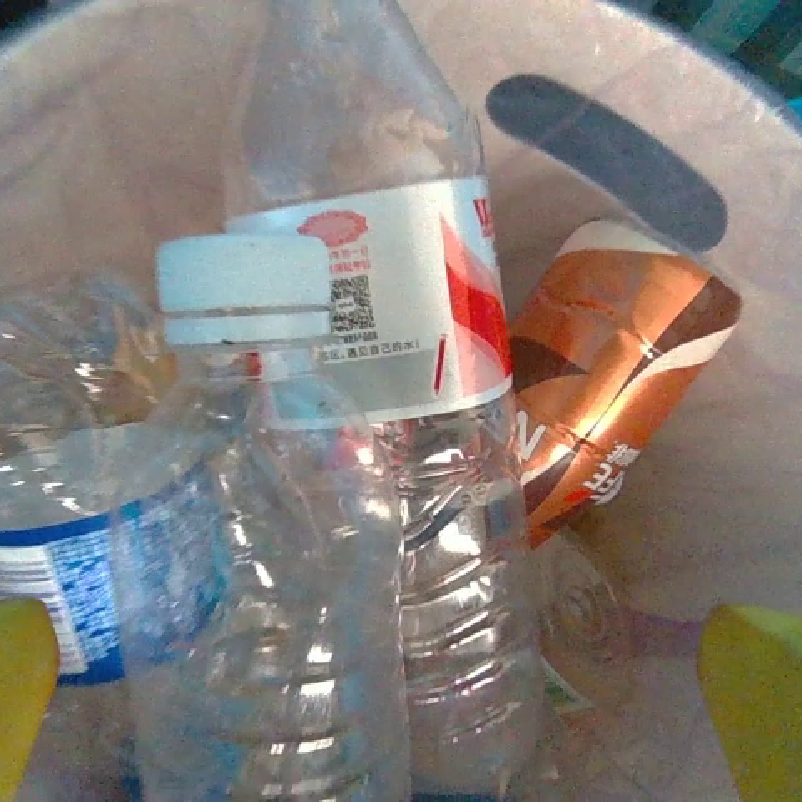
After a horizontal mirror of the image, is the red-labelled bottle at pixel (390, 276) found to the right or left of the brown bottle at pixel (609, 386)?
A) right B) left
A)

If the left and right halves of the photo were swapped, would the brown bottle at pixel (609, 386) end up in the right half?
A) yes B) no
B)

